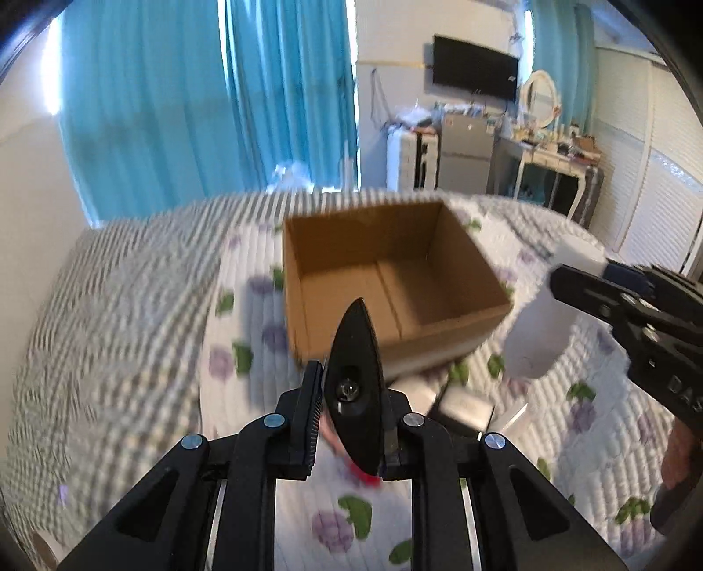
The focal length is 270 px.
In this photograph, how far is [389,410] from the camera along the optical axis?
80 mm

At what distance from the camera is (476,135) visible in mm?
1370

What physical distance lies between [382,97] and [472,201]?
161.6 cm

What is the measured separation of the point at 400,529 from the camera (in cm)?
17.7

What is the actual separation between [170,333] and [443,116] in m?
1.787

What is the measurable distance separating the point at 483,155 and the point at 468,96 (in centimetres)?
54.3

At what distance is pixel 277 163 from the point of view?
1937 millimetres

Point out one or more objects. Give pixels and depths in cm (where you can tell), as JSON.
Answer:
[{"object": "black remote control", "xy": [356, 395], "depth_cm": 8.5}, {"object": "bottle", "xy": [541, 321]}, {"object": "striped blanket", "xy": [110, 308], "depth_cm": 29.1}]

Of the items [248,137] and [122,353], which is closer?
[122,353]

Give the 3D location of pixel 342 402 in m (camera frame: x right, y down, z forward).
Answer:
(0.000, 0.034, 0.086)

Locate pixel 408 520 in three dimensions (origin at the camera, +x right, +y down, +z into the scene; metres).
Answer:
(0.062, 0.204, 0.184)

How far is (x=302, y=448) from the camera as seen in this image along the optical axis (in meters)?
0.068

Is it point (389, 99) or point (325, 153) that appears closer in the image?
point (389, 99)

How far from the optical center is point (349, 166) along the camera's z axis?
77.56 inches

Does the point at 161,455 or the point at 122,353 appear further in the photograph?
the point at 122,353

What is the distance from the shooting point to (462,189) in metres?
1.643

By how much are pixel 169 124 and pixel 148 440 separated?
137.9 cm

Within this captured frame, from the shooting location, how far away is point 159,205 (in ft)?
3.228
